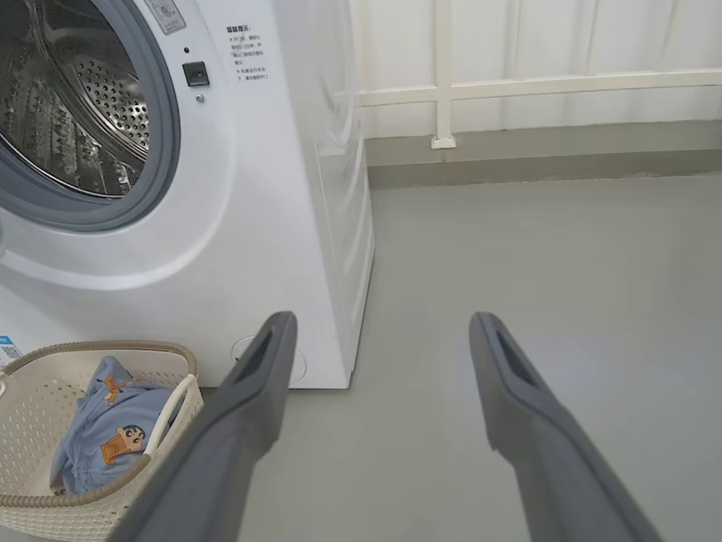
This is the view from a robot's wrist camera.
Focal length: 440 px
(1) At what distance from the camera does the basket at (23, 505) appear? Report lengths in cm. Return JSON.
Solution: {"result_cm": 41.2}
(2) Distance from camera: which is greater, pixel (363, 479) or pixel (385, 208)? Return JSON.
Solution: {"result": "pixel (385, 208)"}
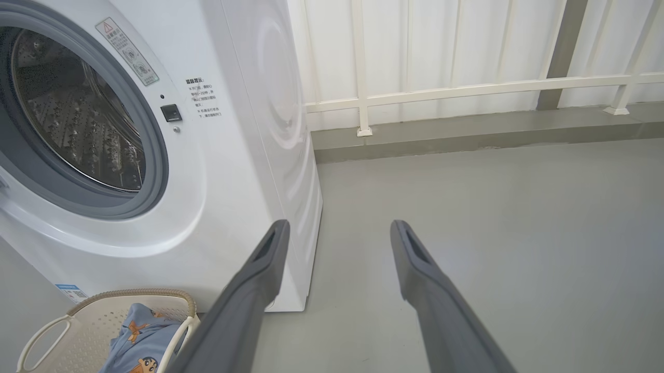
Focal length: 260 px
(3) At what distance from the camera does pixel (275, 69) appear? Report lengths in cm. Return JSON.
Solution: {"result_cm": 45.1}
(4) Distance from camera: which is greater, the white railing at (467, 88) or pixel (110, 33)? Return JSON.
Solution: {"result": "white railing at (467, 88)"}
